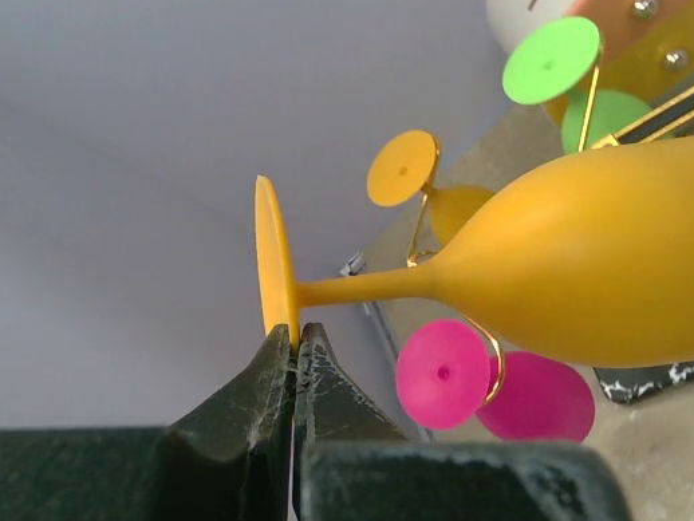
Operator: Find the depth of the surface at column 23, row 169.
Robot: Roughly 55.9 centimetres.
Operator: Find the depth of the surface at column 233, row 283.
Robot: Roughly 70.2 centimetres.
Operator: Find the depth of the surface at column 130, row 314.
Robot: Roughly 52.6 centimetres.
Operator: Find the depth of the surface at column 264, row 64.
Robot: Roughly 68.1 centimetres.
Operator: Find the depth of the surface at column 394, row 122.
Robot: Roughly 79.2 centimetres.
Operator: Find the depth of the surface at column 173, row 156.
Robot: Roughly 72.9 centimetres.
